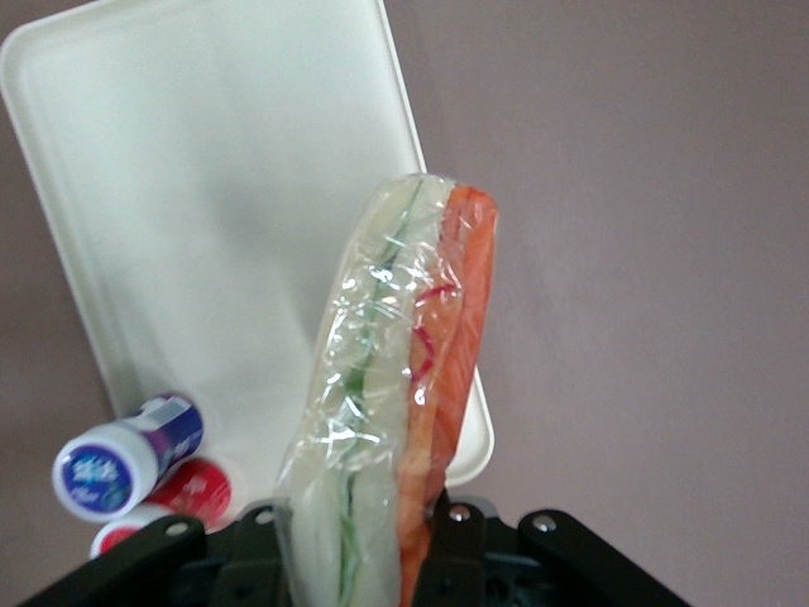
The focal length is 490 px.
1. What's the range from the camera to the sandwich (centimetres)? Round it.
12 centimetres.
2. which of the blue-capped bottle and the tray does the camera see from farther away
The tray.
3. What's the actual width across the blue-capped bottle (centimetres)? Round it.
5 centimetres.
